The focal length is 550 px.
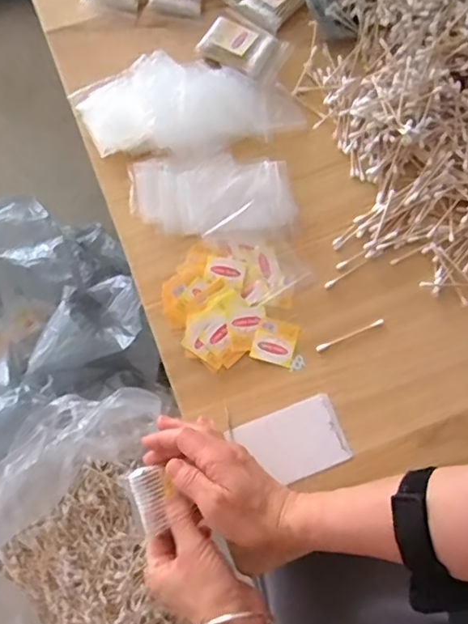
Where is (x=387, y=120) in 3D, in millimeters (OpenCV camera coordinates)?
(151, -184, 537)

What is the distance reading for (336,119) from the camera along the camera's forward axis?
1.897ft

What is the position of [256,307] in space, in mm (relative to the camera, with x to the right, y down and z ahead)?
(23, -3, 519)

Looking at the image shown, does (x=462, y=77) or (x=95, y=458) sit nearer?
(x=462, y=77)

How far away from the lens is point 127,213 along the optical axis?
0.558 m

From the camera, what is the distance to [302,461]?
46.9 centimetres

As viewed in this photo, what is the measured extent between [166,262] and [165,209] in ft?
0.185

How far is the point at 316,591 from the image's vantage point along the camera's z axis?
0.444 metres

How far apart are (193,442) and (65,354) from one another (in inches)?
18.21

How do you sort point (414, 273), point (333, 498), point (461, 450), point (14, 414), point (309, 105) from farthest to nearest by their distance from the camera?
point (14, 414), point (309, 105), point (414, 273), point (461, 450), point (333, 498)

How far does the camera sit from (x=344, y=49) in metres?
0.602

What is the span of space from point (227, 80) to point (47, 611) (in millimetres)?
749

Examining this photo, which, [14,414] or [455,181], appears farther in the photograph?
[14,414]

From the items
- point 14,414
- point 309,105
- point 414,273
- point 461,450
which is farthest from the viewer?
point 14,414

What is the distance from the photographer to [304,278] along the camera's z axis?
1.715 ft

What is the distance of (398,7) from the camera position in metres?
0.552

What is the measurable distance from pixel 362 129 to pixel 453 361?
24.3cm

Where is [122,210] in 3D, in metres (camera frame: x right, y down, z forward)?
(-0.106, -0.098, 0.560)

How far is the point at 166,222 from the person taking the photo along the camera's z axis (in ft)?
1.815

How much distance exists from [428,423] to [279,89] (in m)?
0.376

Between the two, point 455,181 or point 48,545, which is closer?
point 455,181

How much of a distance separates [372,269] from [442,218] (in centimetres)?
9.1

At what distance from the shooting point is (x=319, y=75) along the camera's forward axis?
1.963 feet
